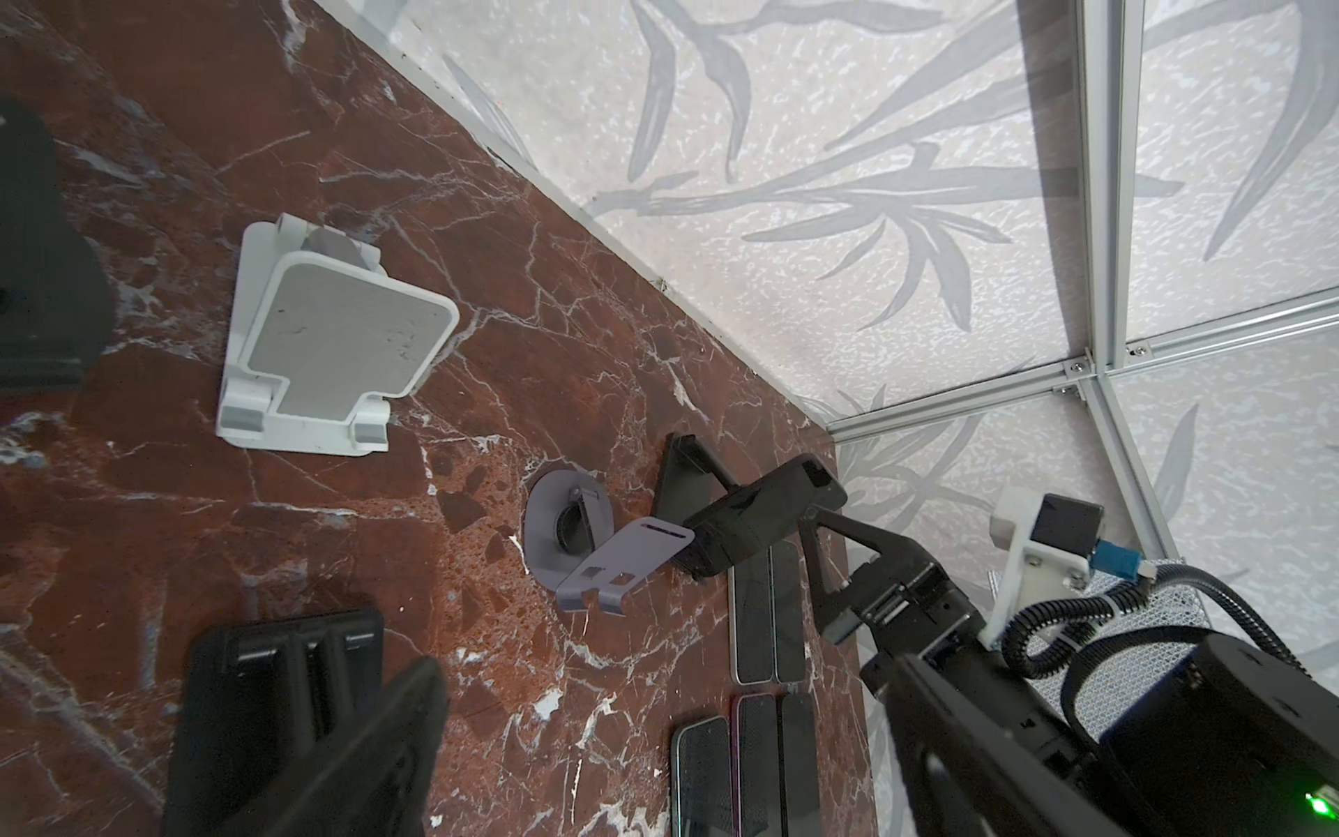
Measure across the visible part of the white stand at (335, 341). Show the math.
Real span: about 9.7 cm
Edge pixels: (230, 325), (434, 356)
Apparent span = sqrt((434 - 230)^2 + (356 - 325)^2) = 206 px
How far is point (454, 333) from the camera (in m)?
0.314
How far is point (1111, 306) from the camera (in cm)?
53.1
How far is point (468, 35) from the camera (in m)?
0.348
